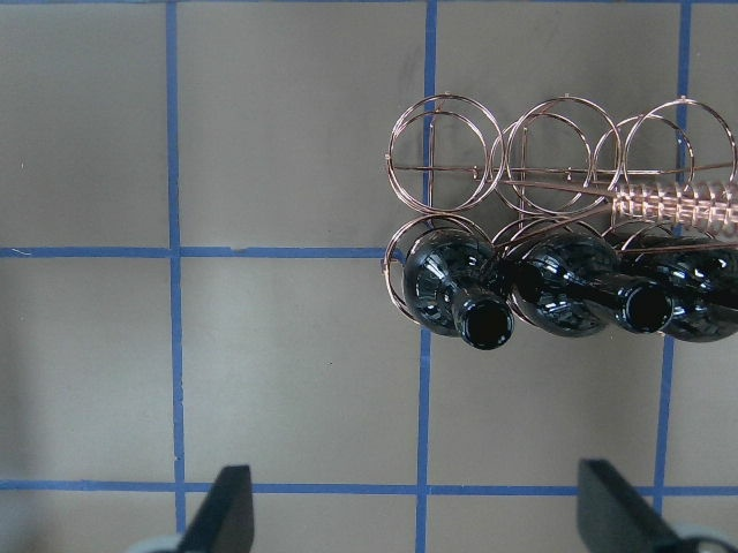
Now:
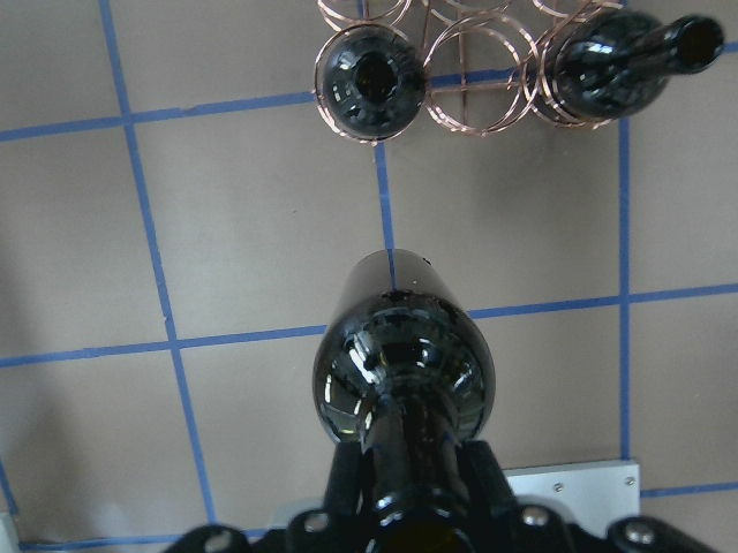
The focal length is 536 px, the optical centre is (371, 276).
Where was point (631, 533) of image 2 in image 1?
on the gripper
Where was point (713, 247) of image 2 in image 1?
out of view
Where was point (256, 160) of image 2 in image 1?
[299, 308]
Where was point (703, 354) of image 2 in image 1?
out of view
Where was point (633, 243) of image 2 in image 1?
[671, 435]
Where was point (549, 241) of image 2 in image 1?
[587, 423]
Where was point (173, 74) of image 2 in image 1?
[229, 215]
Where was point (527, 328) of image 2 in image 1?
[557, 512]
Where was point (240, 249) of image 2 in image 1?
[268, 395]
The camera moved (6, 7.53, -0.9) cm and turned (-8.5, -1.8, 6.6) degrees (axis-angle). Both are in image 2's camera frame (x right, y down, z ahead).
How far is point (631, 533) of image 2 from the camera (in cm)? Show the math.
Same point in image 1: it moves with the camera, so can't triangulate
Depth by eye ≈ 10.3 cm
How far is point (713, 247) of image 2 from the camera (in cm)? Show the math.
Same point in image 1: out of view, so can't triangulate
Depth by eye ≈ 53.7 cm
